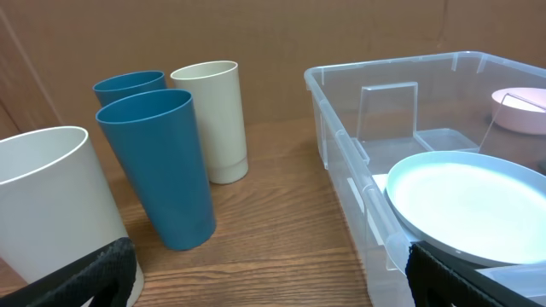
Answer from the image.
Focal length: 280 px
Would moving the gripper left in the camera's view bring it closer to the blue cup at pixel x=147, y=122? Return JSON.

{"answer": "yes"}

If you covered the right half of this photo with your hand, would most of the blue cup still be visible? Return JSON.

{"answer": "yes"}

